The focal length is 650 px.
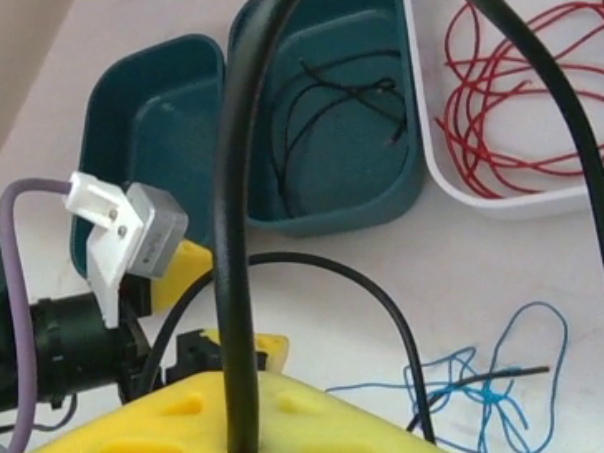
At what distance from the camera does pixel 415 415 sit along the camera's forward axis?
0.482 m

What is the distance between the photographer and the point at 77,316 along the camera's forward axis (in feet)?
1.179

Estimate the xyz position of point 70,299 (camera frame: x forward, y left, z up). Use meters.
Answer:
(0.369, 0.134, -0.042)

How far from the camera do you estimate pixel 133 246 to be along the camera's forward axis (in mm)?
341

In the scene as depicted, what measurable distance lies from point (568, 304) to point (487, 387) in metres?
0.079

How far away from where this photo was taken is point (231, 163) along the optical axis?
0.065 metres

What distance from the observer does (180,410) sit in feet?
0.265

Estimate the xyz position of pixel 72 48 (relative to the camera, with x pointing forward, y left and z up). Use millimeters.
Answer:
(804, 297, 229)

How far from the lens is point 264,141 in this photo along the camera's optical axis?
60.7 centimetres

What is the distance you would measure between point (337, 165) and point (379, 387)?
0.190 m

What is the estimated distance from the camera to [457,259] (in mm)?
508

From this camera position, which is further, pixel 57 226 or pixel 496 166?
pixel 57 226

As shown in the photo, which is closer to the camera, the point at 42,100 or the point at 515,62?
the point at 515,62

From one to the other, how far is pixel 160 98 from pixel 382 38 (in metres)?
0.248

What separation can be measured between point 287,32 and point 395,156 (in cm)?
18.3

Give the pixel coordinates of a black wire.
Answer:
[256,75]

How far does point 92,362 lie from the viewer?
358 millimetres

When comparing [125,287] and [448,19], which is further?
[448,19]
